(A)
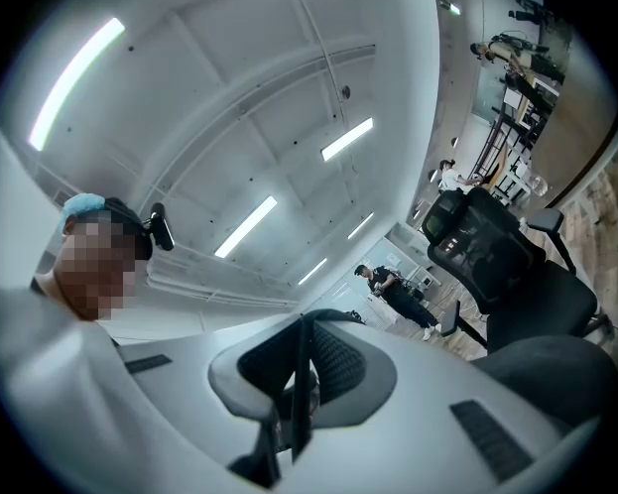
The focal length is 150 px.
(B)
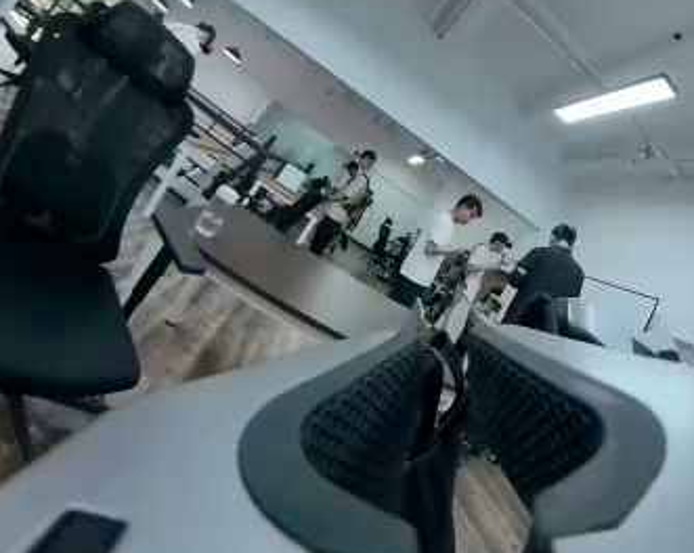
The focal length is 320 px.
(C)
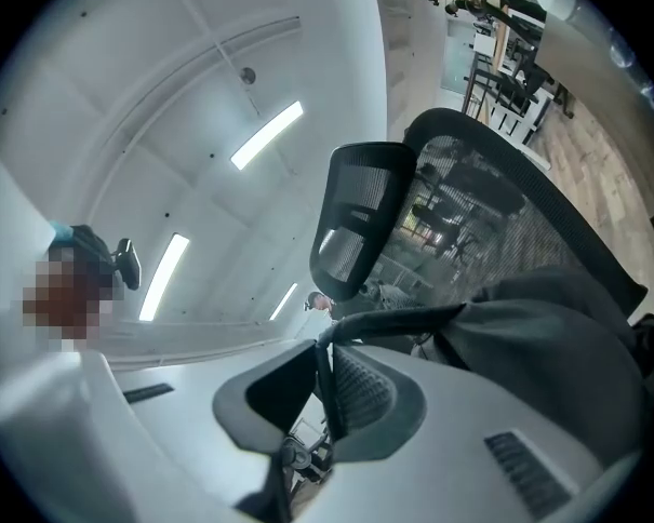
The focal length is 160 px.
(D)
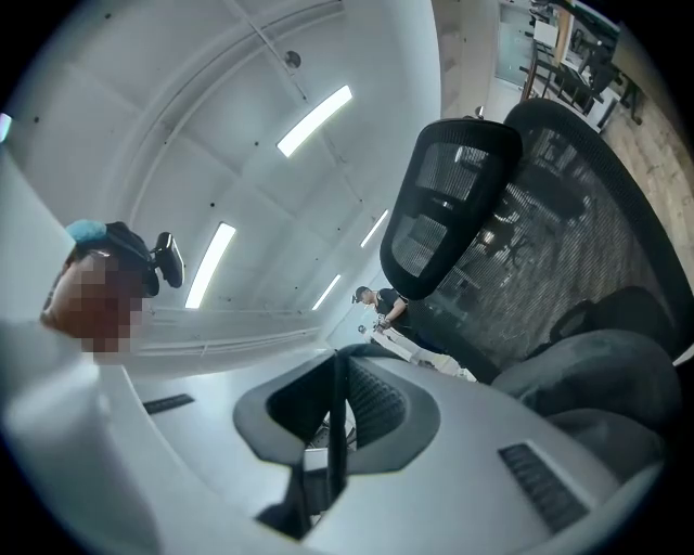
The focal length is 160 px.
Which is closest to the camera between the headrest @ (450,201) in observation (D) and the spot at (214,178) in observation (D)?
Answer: Going with the headrest @ (450,201) in observation (D).
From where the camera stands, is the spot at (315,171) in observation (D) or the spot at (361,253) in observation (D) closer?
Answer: The spot at (315,171) in observation (D) is in front.
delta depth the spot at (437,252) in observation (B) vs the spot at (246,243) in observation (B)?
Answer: 4.7 ft behind.
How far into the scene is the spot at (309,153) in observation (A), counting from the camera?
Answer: Approximately 9.4 ft.
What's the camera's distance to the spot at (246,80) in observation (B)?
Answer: I'd estimate 16.4 ft.
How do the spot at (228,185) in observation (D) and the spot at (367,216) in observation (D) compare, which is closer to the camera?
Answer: Pretty sure it's the spot at (228,185) in observation (D).
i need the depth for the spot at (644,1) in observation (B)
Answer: I'd say 3.4 ft.
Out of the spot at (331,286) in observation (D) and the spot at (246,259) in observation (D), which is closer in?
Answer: The spot at (246,259) in observation (D), it seems.
